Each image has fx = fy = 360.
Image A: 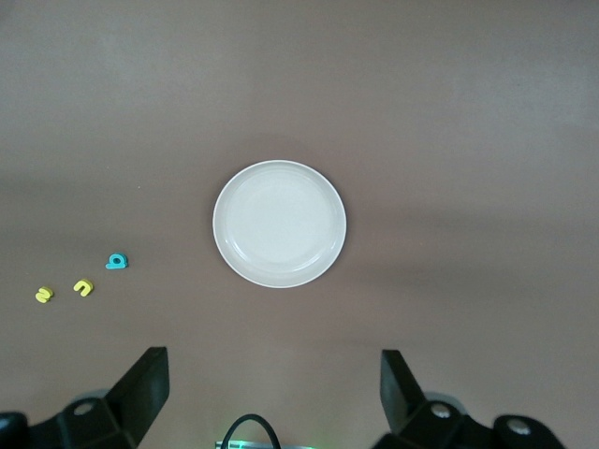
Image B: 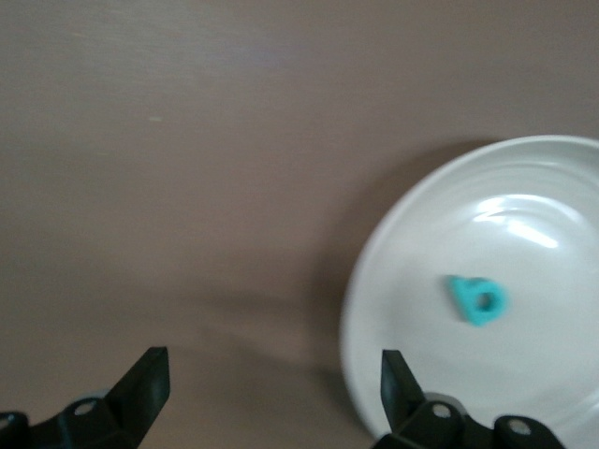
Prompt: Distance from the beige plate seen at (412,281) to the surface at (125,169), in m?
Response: 0.166 meters

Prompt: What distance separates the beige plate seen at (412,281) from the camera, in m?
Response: 0.202 meters

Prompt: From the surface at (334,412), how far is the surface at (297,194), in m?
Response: 0.133 meters

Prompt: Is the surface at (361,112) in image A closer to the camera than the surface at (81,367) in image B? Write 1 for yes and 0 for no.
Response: 0

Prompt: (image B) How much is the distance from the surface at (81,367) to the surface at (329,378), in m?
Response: 0.143 meters

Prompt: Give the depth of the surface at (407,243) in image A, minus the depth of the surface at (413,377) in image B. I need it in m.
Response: 0.447 meters

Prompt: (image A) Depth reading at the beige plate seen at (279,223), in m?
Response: 0.560 meters

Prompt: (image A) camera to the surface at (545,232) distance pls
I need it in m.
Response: 0.565 meters

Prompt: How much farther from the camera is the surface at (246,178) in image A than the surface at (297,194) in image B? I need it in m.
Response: 0.337 meters

